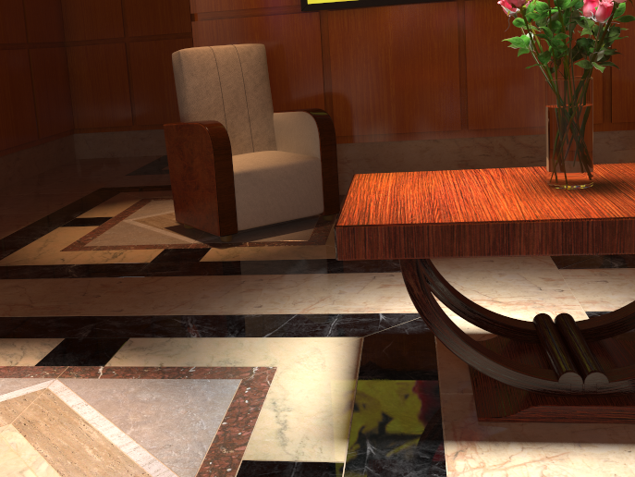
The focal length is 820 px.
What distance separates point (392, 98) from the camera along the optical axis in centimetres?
488

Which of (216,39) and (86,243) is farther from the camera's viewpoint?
(216,39)

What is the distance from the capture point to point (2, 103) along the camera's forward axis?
6068 mm

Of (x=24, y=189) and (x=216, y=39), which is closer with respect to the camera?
(x=216, y=39)

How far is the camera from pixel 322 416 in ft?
7.17

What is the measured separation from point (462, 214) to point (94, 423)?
1.11 meters

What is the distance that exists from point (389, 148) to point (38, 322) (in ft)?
8.55

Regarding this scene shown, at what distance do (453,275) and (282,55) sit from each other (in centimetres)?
213

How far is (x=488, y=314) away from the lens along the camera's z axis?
2493 millimetres

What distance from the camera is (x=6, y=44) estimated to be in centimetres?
618

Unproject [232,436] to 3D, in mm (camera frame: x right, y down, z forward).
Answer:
(-216, 497, 2099)

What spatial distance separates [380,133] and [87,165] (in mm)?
3240

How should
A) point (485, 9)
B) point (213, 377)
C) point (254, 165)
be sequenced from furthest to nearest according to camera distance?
1. point (485, 9)
2. point (254, 165)
3. point (213, 377)

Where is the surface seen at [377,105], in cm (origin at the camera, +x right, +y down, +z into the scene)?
(36, -80, 490)

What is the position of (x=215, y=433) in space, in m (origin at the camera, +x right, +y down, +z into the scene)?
(-0.26, 0.49, 2.12)

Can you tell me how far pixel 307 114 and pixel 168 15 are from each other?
3311 mm

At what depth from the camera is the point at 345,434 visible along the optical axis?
6.85 feet

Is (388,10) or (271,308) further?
(388,10)

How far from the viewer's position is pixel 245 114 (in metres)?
4.43

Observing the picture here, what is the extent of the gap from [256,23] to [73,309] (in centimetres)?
239

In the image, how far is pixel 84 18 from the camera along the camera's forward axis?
23.4ft

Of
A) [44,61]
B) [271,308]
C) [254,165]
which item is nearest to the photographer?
[271,308]

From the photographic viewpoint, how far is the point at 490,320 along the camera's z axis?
248cm
